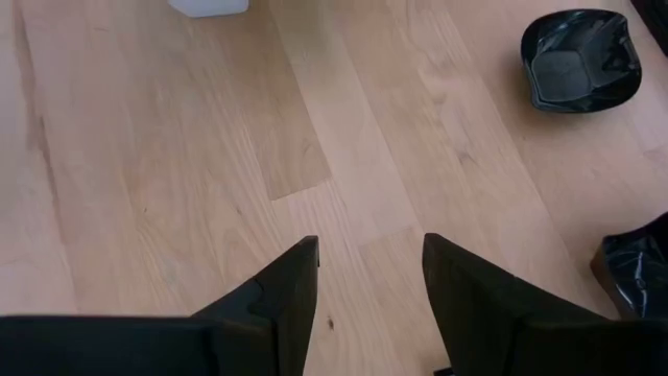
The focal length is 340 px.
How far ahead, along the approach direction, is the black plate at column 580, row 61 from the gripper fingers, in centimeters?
About 17.4 cm.
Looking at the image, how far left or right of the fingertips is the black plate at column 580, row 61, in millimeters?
Best guess: 174 mm right.
